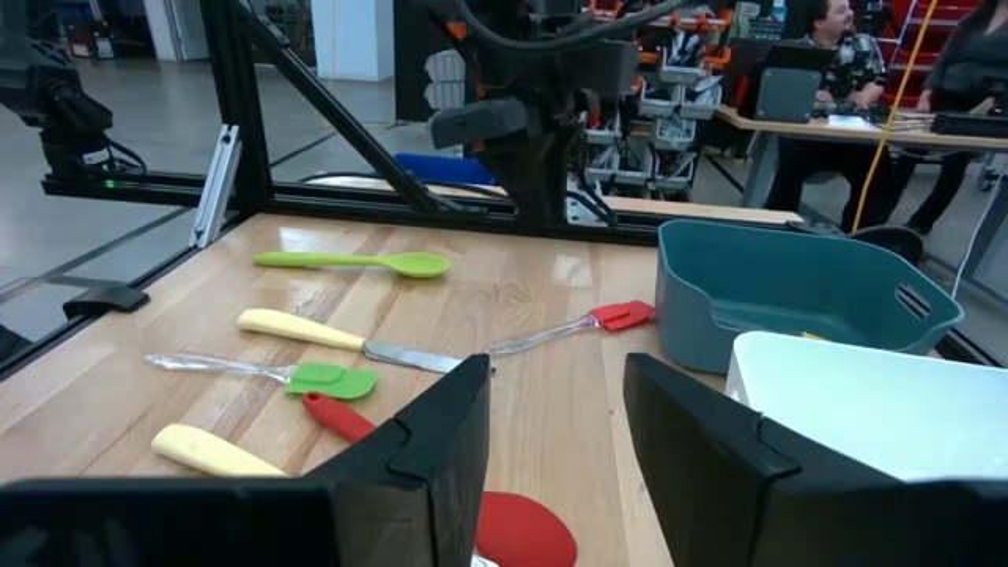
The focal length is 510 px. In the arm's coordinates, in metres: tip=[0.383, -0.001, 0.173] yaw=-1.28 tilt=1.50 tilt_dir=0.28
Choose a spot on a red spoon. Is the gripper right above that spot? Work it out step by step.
Red spoon: at (523, 536)
Going straight down, the gripper lands: below the picture
Gap right in the picture ≈ 0.008 m
Gap up in the picture ≈ 0.097 m
Picture right, in the arm's axes = (cos(yaw), sin(yaw)) = (cos(-1.28), sin(-1.28)) = (0.287, -0.958)
Picture up, in the arm's axes = (-sin(yaw), cos(yaw)) = (0.958, 0.287)
Move = gap right * picture right + gap up * picture up = 0.008 * (0.287, -0.958) + 0.097 * (0.958, 0.287) = (0.095, 0.020) m
Goal = tip + move = (0.383, -0.001) + (0.095, 0.020) = (0.478, 0.019) m
Length of the move = sqrt(0.095^2 + 0.020^2) = 0.097 m
Lined up (within 0.02 m)? 0.097 >= 0.02, so no
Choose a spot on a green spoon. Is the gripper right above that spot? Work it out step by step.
Green spoon: at (418, 265)
Going straight down, the gripper lands: below the picture
Gap right in the picture ≈ -0.092 m
Gap up in the picture ≈ 0.384 m
Picture right, in the arm's axes = (cos(yaw), sin(yaw)) = (cos(-1.28), sin(-1.28)) = (0.287, -0.958)
Picture up, in the arm's axes = (-sin(yaw), cos(yaw)) = (0.958, 0.287)
Move = gap right * picture right + gap up * picture up = -0.092 * (0.287, -0.958) + 0.384 * (0.958, 0.287) = (0.341, 0.198) m
Goal = tip + move = (0.383, -0.001) + (0.341, 0.198) = (0.724, 0.197) m
Length of the move = sqrt(0.341^2 + 0.198^2) = 0.394 m
Lined up (within 0.02 m)? 0.394 >= 0.02, so no
